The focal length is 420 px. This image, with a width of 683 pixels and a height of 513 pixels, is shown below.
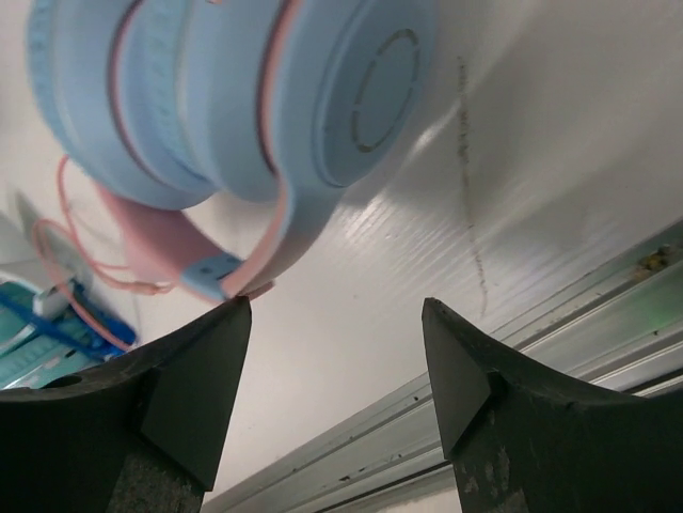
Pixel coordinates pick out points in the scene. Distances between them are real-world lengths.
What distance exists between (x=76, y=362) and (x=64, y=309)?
43mm

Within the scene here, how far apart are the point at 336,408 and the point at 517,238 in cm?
15.7

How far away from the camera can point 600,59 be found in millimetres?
121

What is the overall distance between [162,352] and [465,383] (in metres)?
0.068

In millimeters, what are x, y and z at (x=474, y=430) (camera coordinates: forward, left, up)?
(87, -26, -37)

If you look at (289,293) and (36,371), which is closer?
(289,293)

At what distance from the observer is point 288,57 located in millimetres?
87

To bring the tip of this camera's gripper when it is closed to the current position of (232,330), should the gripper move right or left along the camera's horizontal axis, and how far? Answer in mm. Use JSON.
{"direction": "left", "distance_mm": 30}

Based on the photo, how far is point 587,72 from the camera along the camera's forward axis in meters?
0.124

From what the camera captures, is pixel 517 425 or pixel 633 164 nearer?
pixel 517 425

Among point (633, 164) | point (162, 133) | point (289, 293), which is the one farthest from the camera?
point (289, 293)

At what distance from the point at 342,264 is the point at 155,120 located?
0.112 metres

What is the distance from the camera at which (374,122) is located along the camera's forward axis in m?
0.117

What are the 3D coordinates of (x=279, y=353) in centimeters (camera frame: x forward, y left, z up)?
(25.6, 4.4, -6.1)

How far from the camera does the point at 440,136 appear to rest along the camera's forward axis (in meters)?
0.153

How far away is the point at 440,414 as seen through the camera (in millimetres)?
120

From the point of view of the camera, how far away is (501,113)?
14.0 centimetres

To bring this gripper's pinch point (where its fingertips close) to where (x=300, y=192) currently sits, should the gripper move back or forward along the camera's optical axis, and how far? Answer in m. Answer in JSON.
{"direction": "back", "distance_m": 0.039}

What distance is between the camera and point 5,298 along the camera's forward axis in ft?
0.993

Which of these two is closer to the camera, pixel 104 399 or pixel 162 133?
pixel 104 399

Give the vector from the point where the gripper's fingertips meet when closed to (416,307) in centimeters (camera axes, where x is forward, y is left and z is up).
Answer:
(4.4, -3.6, -0.6)

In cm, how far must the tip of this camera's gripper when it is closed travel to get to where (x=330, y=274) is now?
5.9

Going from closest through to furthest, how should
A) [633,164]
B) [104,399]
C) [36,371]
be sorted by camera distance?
[104,399], [633,164], [36,371]

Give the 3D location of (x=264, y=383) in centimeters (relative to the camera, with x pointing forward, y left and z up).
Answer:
(27.8, 5.8, -8.6)

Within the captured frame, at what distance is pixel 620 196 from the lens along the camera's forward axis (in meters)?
0.135

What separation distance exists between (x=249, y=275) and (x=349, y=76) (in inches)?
2.50

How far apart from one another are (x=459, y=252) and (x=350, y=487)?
0.702 ft
